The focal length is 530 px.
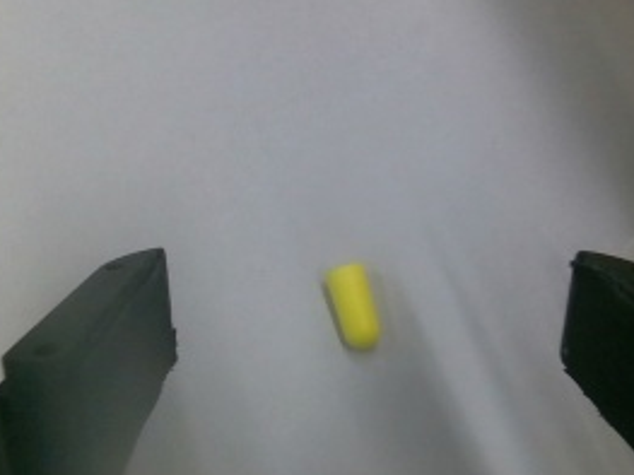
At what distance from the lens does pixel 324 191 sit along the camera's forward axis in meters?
0.176

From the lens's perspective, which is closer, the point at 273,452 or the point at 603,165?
the point at 273,452

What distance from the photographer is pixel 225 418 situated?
0.496 feet

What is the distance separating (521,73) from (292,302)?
119mm

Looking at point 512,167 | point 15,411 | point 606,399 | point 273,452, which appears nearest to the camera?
point 15,411

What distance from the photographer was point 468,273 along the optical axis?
0.545ft

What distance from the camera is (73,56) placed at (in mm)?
193

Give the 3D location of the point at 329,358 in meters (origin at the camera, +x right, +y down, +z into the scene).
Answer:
(0.004, 0.036, 0.157)

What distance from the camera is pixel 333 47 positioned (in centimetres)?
19.6

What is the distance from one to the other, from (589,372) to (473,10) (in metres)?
0.157

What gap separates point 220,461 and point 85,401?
3.56 inches

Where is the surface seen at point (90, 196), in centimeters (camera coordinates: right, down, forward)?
(-7.5, -1.4, 17.4)

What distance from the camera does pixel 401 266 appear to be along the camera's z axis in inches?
6.58

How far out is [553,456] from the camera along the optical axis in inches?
5.82

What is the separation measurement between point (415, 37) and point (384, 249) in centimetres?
8.5

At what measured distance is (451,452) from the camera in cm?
14.8

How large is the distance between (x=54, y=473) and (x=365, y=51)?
6.69 inches

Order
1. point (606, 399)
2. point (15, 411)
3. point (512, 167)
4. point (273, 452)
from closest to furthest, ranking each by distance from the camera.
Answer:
point (15, 411) < point (606, 399) < point (273, 452) < point (512, 167)

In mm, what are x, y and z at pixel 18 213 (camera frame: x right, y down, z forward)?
(-98, -8, 172)

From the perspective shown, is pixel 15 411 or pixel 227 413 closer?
pixel 15 411

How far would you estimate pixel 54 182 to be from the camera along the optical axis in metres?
0.176

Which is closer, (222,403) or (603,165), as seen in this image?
(222,403)

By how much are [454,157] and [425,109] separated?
0.83 inches
